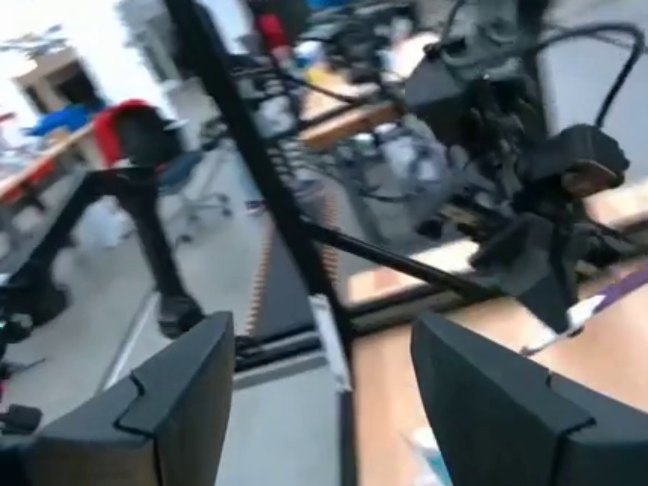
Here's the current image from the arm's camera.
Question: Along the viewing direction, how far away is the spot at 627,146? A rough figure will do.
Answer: The spot at 627,146 sits about 2.6 metres away.

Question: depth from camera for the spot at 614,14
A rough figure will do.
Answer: About 4.3 metres.

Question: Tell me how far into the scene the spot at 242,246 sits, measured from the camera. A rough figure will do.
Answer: Depth: 3.4 metres.

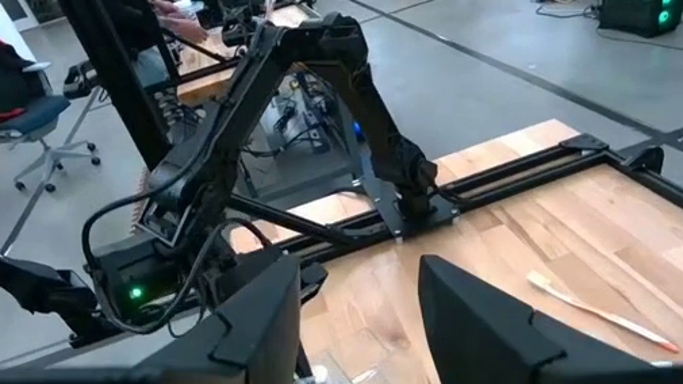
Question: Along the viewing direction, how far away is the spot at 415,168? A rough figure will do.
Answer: The spot at 415,168 sits about 0.7 metres away.

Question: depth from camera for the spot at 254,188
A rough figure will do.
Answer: About 2.2 metres.

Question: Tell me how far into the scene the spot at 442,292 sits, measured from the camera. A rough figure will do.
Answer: Depth: 0.1 metres.

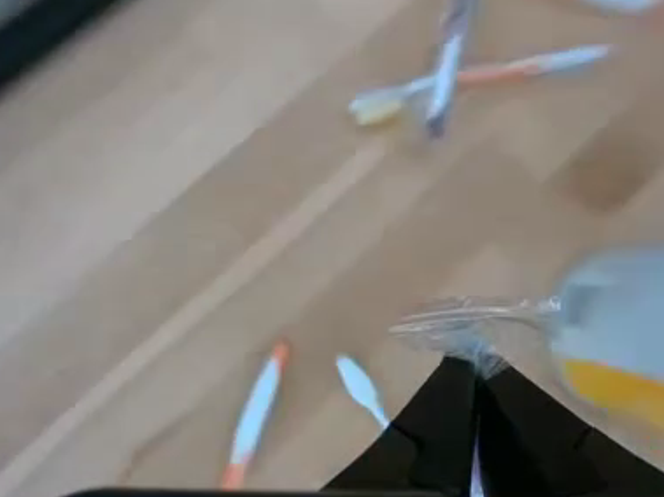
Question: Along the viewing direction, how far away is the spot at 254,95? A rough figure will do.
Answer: The spot at 254,95 sits about 0.3 metres away.

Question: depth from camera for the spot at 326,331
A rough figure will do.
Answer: About 0.3 metres.

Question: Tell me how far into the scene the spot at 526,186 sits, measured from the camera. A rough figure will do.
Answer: Depth: 0.3 metres.

